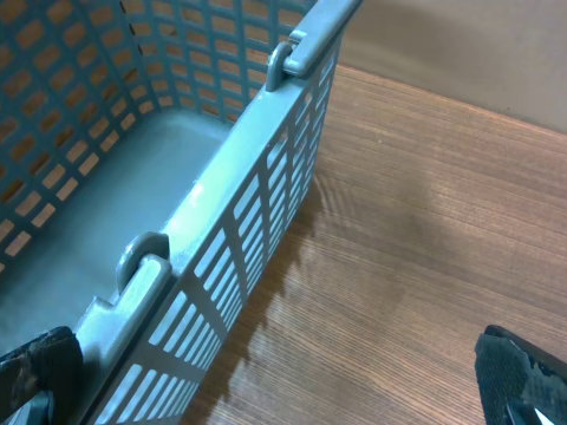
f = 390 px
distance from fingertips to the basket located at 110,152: 0.431 metres
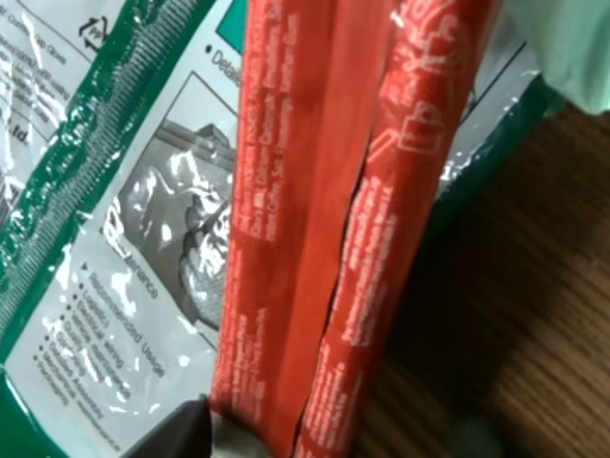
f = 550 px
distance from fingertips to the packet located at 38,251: 0.084 metres
